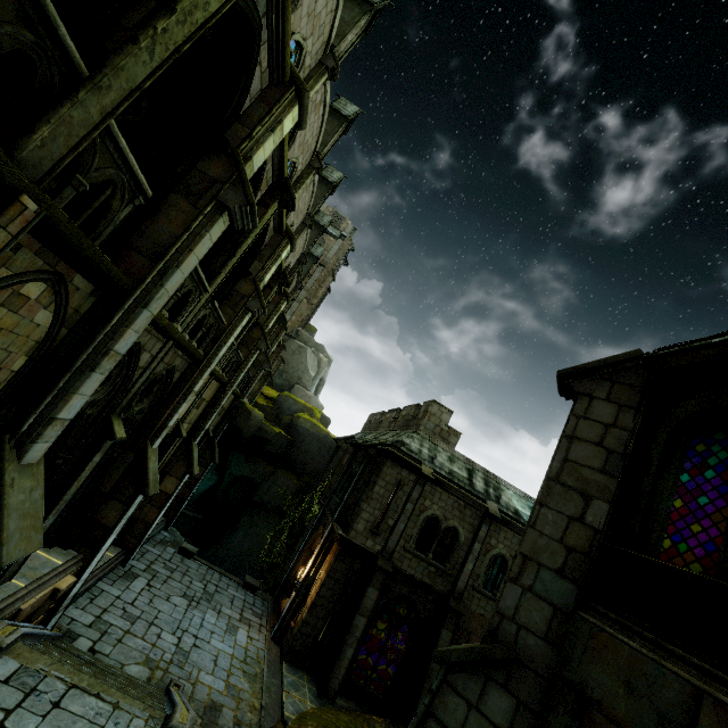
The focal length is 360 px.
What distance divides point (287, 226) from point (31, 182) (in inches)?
401

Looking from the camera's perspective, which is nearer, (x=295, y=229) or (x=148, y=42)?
(x=148, y=42)

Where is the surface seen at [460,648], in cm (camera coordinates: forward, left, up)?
(445, -117, -348)

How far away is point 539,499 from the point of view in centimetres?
496

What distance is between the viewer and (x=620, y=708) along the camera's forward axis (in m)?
3.35

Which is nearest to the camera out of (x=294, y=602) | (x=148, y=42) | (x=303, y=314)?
(x=148, y=42)

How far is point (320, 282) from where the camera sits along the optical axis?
43.0 m

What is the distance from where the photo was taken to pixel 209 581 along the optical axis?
18.3m

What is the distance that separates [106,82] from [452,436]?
18574 mm

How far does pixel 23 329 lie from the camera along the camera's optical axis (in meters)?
4.94

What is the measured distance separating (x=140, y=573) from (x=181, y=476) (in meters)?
4.25

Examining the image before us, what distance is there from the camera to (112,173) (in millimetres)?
4930

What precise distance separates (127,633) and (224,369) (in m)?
9.92

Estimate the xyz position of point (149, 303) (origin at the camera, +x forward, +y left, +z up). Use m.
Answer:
(6.38, 3.76, 1.07)

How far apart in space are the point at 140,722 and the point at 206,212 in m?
9.73

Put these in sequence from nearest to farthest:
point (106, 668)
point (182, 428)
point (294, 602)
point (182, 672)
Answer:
point (106, 668) < point (182, 672) < point (182, 428) < point (294, 602)

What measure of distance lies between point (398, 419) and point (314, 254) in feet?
75.1

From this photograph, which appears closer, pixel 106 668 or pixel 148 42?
pixel 148 42

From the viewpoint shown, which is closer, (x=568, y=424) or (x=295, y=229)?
(x=568, y=424)

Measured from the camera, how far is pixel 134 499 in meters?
10.7

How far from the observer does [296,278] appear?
121 feet

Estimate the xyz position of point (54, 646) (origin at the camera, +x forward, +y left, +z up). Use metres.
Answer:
(8.59, 7.31, -6.67)

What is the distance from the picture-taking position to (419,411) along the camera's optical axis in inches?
859
